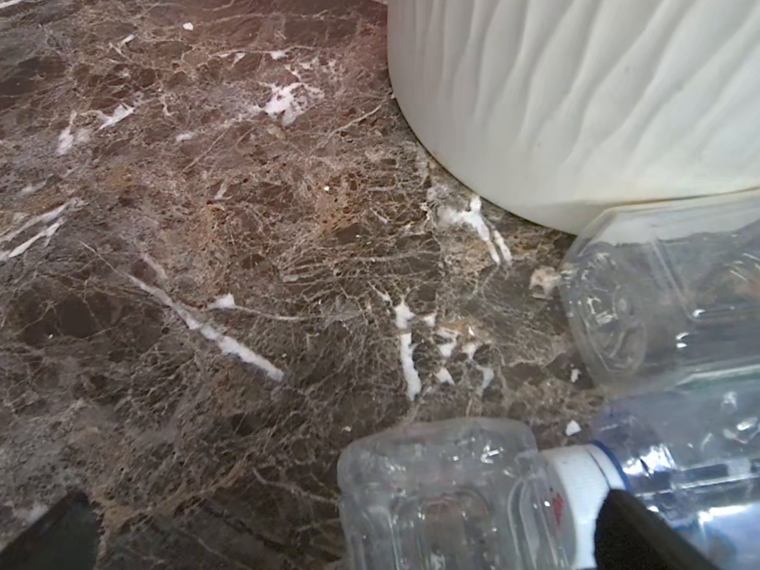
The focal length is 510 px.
Which way does the white cap at (584, 474) travel if it's shoved inward, toward the photo's middle, left or right?
[A] left
[B] right
A
To centre the white cap at (584, 474) in the photo, should the white cap at (584, 474) be slid left or right, as seen from the camera?
[A] right
[B] left
B
